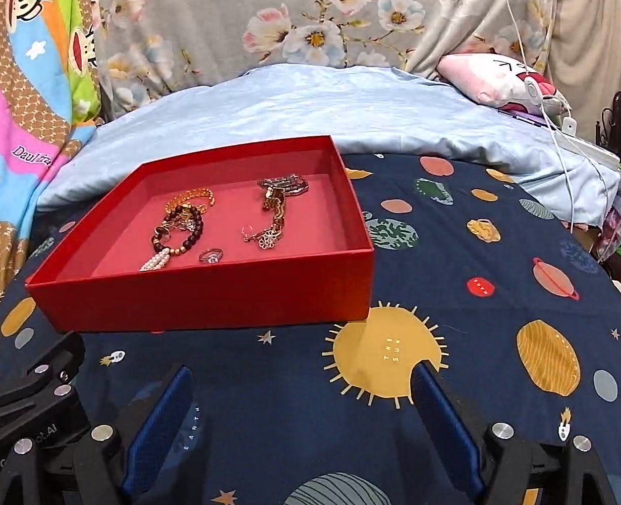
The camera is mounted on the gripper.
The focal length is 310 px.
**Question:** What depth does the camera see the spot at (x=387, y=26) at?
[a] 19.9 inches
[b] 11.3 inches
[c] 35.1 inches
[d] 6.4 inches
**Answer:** c

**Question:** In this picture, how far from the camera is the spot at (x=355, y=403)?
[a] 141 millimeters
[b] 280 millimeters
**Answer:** a

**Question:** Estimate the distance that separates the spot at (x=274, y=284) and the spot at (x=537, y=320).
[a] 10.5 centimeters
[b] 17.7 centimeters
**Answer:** b

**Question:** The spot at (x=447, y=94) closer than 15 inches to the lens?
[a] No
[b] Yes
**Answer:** a

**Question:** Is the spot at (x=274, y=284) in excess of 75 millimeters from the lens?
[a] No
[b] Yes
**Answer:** b

